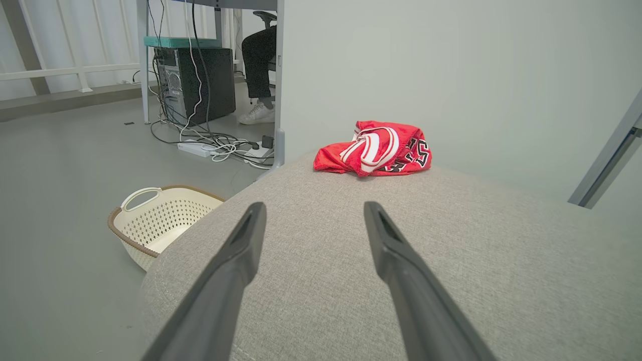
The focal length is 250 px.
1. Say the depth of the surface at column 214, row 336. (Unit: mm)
approximately 55 millimetres
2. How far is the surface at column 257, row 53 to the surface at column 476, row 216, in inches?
approximately 62.8 inches
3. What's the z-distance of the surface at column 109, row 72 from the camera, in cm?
approximately 217.0 centimetres
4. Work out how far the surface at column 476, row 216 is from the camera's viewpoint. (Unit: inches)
approximately 13.3 inches
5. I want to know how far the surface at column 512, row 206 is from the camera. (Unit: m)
approximately 0.377 metres
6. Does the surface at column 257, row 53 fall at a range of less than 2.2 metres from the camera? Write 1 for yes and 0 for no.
1
